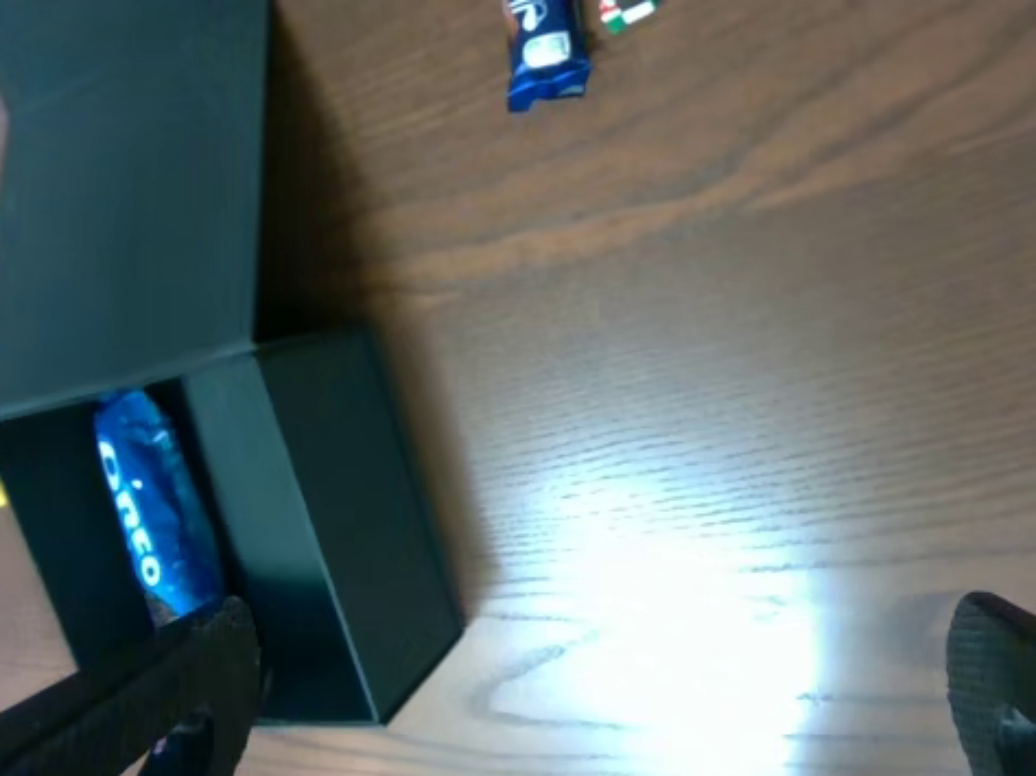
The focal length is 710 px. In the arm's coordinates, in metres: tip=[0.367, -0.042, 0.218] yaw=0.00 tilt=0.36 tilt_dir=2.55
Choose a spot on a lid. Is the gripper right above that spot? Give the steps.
Lid: pixel (130, 75)
Going straight down, the gripper lands at: (753, 356)
Gap right in the picture: about -0.334 m
Gap up in the picture: about 0.132 m
Picture right, in the arm's axes = (cos(yaw), sin(yaw)) = (cos(0.00), sin(0.00)) = (1.000, 0.000)
Picture up, in the arm's axes = (-sin(yaw), cos(yaw)) = (0.000, 1.000)
Move = gap right * picture right + gap up * picture up = -0.334 * (1.000, 0.000) + 0.132 * (0.000, 1.000) = (-0.334, 0.132) m
Goal = tip + move = (0.367, -0.042) + (-0.334, 0.132) = (0.033, 0.090) m
Distance to move = sqrt((-0.334)^2 + 0.132^2) = 0.359 m
Lined up (within 0.02 m)? 0.359 >= 0.02, so no
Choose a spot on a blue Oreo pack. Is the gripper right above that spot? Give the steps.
Blue Oreo pack: pixel (169, 534)
Going straight down, the gripper lands at: (753, 356)
Gap right in the picture: about -0.315 m
Gap up in the picture: about -0.117 m
Picture right, in the arm's axes = (cos(yaw), sin(yaw)) = (cos(0.00), sin(0.00)) = (1.000, 0.000)
Picture up, in the arm's axes = (-sin(yaw), cos(yaw)) = (0.000, 1.000)
Move = gap right * picture right + gap up * picture up = -0.315 * (1.000, 0.000) + (-0.117) * (0.000, 1.000) = (-0.315, -0.117) m
Goal = tip + move = (0.367, -0.042) + (-0.315, -0.117) = (0.052, -0.159) m
Distance to move = sqrt((-0.315)^2 + (-0.117)^2) = 0.336 m
Lined up (within 0.02 m)? 0.336 >= 0.02, so no
